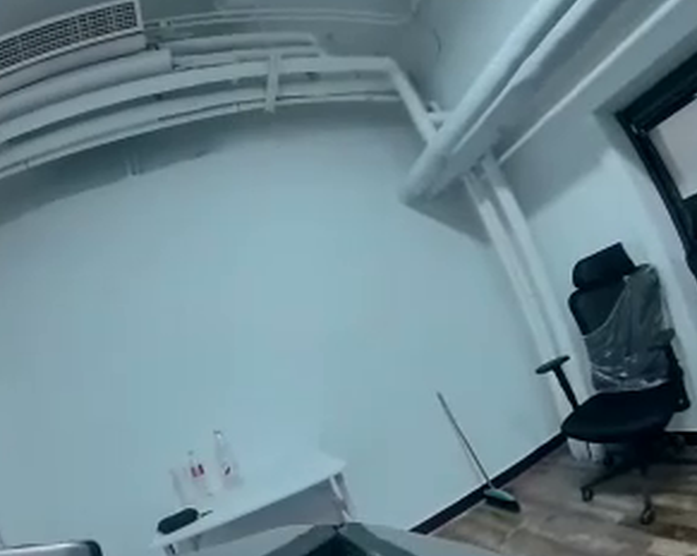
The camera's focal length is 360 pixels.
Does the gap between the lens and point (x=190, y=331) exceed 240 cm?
nope

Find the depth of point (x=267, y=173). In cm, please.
236.0 cm

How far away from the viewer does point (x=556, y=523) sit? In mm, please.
1408 mm

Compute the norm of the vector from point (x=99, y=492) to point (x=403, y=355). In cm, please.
190.3 cm

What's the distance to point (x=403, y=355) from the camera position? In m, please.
2.176 m

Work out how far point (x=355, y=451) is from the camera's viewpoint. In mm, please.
1882 mm

